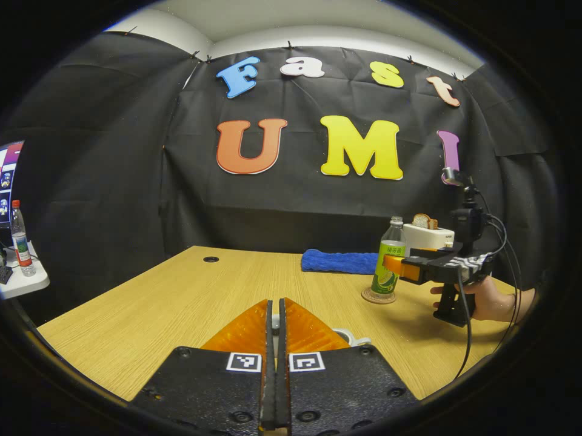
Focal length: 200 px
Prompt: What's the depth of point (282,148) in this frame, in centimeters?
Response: 74.9 cm from the camera.

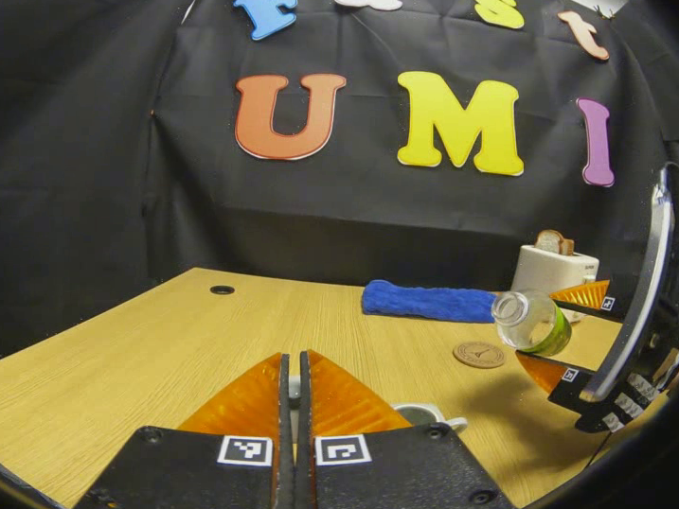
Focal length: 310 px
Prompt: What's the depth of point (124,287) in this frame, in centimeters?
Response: 73.0 cm from the camera.

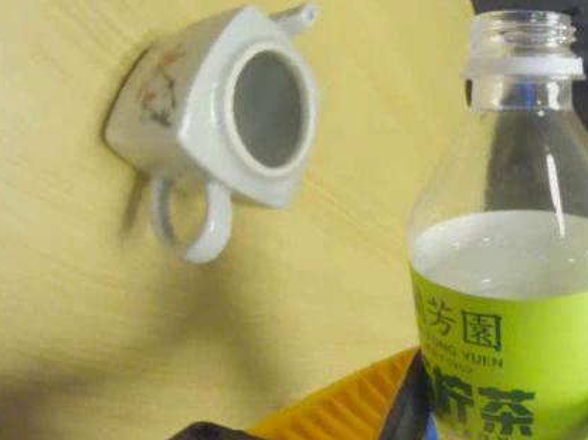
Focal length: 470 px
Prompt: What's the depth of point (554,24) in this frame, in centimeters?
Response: 8.5 cm from the camera.

